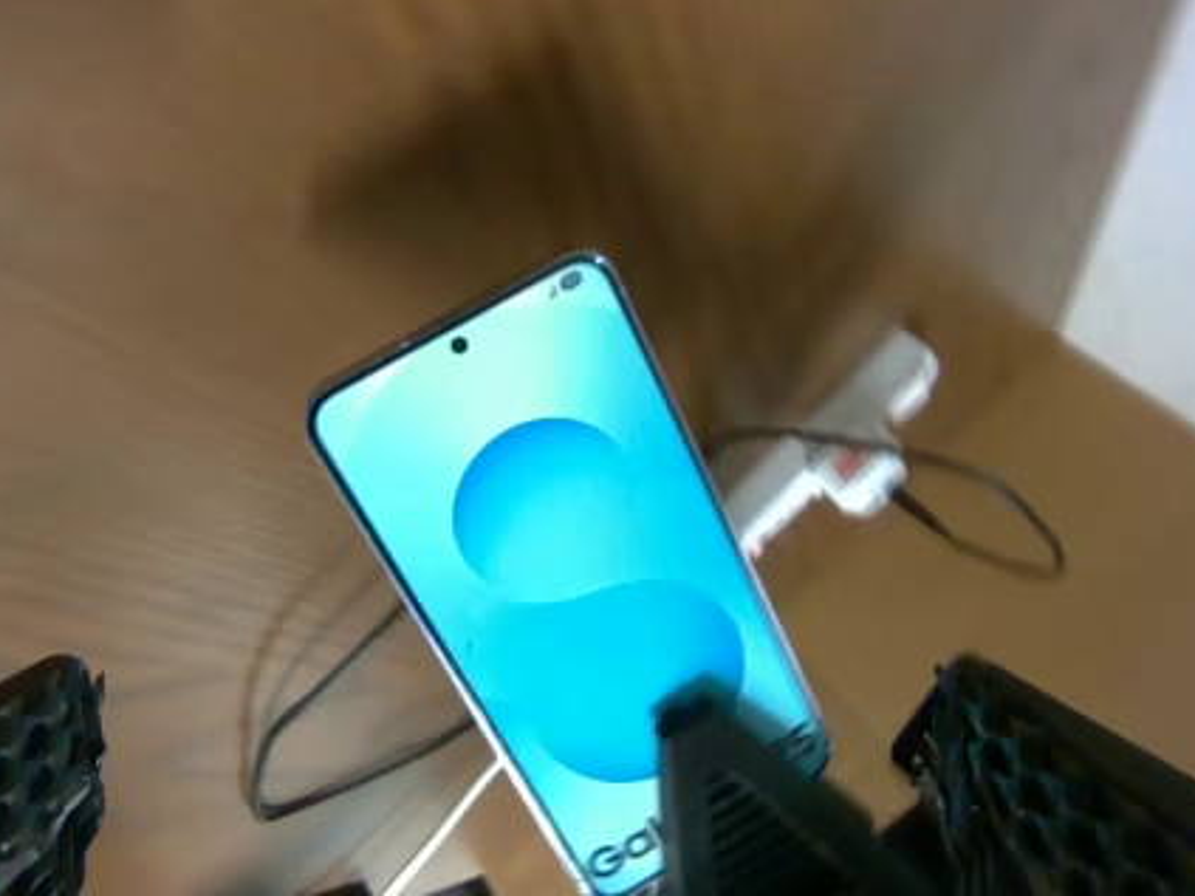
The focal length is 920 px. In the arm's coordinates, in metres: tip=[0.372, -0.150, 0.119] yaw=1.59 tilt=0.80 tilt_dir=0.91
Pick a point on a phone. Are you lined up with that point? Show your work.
Phone: at (498, 433)
Going straight down, the gripper lands at: (41, 110)
Offset right in the image ≈ 0.044 m
Offset up in the image ≈ -0.055 m
Image right, in the arm's axes = (cos(yaw), sin(yaw)) = (cos(1.59), sin(1.59)) = (-0.019, 1.000)
Image up, in the arm's axes = (-sin(yaw), cos(yaw)) = (-1.000, -0.019)
Move = offset right × image right + offset up × image up = 0.044 × (-0.019, 1.000) + (-0.055) × (-1.000, -0.019) = (0.054, 0.045) m
Target = tip + move = (0.372, -0.150) + (0.054, 0.045) = (0.426, -0.105) m
Length of the move = √(0.054² + 0.045²) = 0.070 m
Lined up (within 0.02 m)? 0.070 ≥ 0.02, so no
